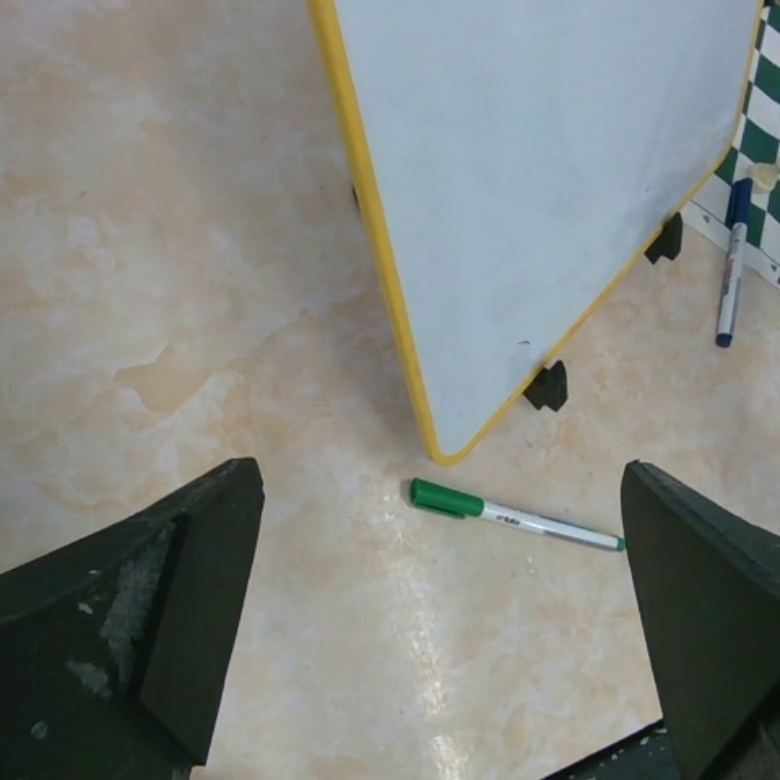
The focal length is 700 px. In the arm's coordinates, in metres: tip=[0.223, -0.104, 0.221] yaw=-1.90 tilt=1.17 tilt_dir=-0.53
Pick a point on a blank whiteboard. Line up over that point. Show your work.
Blank whiteboard: pixel (541, 112)
Where the gripper would land: (246, 532)
Gap right in the picture ~ 0.084 m
Gap up in the picture ~ 0.167 m
Picture right, in the arm's axes = (cos(yaw), sin(yaw)) = (cos(-1.90), sin(-1.90)) = (-0.323, -0.946)
Picture up, in the arm's axes = (-sin(yaw), cos(yaw)) = (0.946, -0.323)
Move = gap right * picture right + gap up * picture up = 0.084 * (-0.323, -0.946) + 0.167 * (0.946, -0.323) = (0.131, -0.133) m
Target = tip + move = (0.223, -0.104) + (0.131, -0.133) = (0.354, -0.237) m
Distance to move = sqrt(0.131**2 + (-0.133)**2) = 0.187 m
Lined up already (within 0.02 m)? 0.187 >= 0.02, so no
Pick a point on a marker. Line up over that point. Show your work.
Marker: pixel (431, 496)
Where the gripper would land: (246, 532)
Gap right in the picture ~ 0.091 m
Gap up in the picture ~ 0.021 m
Picture right, in the arm's axes = (cos(yaw), sin(yaw)) = (cos(-1.90), sin(-1.90)) = (-0.323, -0.946)
Picture up, in the arm's axes = (-sin(yaw), cos(yaw)) = (0.946, -0.323)
Move = gap right * picture right + gap up * picture up = 0.091 * (-0.323, -0.946) + 0.021 * (0.946, -0.323) = (-0.010, -0.093) m
Target = tip + move = (0.223, -0.104) + (-0.010, -0.093) = (0.213, -0.197) m
Distance to move = sqrt((-0.010)**2 + (-0.093)**2) = 0.094 m
Lined up already (within 0.02 m)? 0.094 >= 0.02, so no
